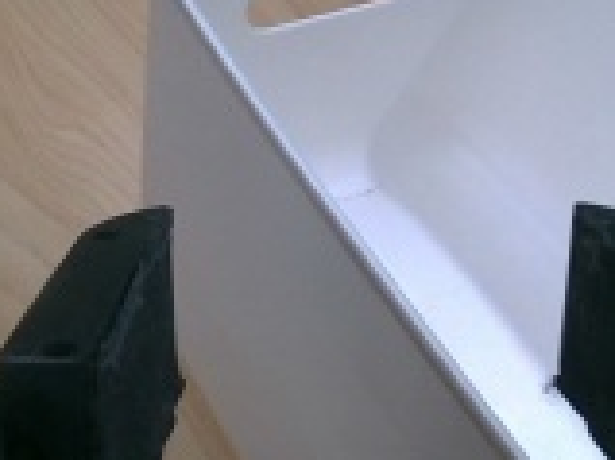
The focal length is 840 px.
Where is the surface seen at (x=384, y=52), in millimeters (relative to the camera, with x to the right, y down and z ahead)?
(27, -63, 297)

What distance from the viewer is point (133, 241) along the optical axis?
0.289 ft

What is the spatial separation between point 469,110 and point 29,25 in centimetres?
19.3

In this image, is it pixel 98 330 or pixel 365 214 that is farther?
pixel 365 214

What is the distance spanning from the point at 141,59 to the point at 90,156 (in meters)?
0.059

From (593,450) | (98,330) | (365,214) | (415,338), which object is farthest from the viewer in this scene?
(365,214)

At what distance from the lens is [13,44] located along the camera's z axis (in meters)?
0.354

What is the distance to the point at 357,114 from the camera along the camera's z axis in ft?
1.042

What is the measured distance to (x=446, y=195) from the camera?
32.5cm

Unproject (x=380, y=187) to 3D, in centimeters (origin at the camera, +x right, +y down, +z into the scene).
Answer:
(3.0, -1.7, 34.0)

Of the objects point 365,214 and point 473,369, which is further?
point 365,214

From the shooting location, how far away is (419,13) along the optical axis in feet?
0.944

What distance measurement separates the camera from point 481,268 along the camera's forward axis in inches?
12.59

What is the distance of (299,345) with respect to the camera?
186 millimetres

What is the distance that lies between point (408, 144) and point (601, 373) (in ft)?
0.797

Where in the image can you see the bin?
(295,226)

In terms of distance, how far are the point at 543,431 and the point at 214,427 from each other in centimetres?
11.4

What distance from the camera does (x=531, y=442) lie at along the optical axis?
0.952 feet
